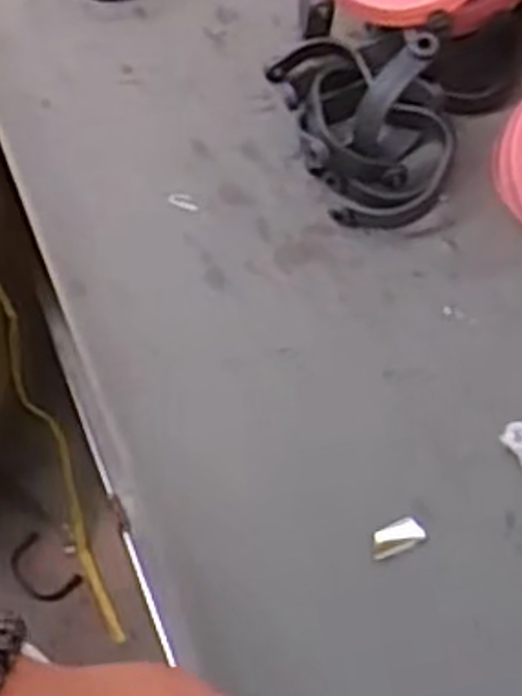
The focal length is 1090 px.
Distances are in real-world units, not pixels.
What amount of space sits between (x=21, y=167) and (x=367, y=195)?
0.190 metres

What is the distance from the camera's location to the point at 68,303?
22.70 inches

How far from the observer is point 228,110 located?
62.9cm

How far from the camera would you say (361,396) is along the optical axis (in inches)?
21.82

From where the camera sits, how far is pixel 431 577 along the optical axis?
0.514 metres

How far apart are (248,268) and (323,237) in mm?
45

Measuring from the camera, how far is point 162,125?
0.624 meters

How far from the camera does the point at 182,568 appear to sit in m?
0.520

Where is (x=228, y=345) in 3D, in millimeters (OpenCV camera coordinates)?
(-17, -1, 565)

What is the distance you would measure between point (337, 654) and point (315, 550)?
0.163 feet

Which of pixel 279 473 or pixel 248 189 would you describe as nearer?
pixel 279 473

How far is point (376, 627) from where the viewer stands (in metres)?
0.504

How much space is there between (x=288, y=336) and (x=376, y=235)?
76mm

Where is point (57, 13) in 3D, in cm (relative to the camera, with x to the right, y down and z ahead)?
(-12.1, -19.7, 65.8)

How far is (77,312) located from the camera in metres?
0.575

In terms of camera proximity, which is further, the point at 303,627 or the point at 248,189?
the point at 248,189

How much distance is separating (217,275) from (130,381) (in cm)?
7.6

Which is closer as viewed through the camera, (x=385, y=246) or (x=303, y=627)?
(x=303, y=627)

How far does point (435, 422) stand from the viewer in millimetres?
549

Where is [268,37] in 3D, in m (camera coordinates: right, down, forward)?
(0.003, -0.179, 0.650)

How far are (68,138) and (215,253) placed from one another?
111mm
